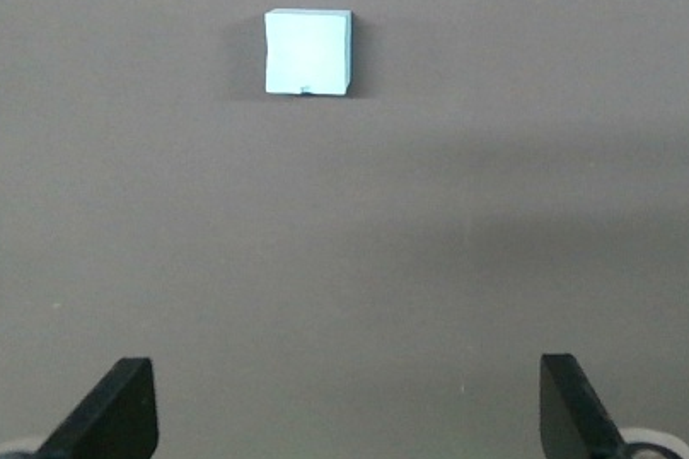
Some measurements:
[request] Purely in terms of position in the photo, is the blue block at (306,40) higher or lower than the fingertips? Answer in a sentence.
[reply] In the photo, the blue block at (306,40) appears higher than the fingertips.
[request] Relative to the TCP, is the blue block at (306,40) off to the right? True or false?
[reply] False.
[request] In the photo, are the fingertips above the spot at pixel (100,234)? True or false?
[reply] False.
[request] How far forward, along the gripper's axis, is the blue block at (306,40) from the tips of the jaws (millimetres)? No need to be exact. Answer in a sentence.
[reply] Looking down the gripper's axis, the fingertips are behind the blue block at (306,40) by 359 mm.
